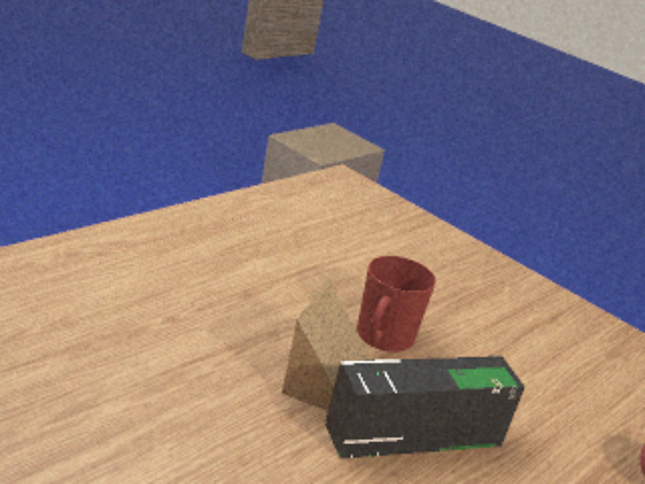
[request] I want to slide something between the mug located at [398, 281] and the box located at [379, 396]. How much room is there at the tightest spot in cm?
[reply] 10 cm
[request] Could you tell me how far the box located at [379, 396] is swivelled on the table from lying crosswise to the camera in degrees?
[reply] 17°
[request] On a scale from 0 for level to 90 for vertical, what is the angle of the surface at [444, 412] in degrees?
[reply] 90°
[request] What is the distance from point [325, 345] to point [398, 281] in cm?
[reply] 19 cm
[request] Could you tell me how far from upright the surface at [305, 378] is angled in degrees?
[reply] 0°
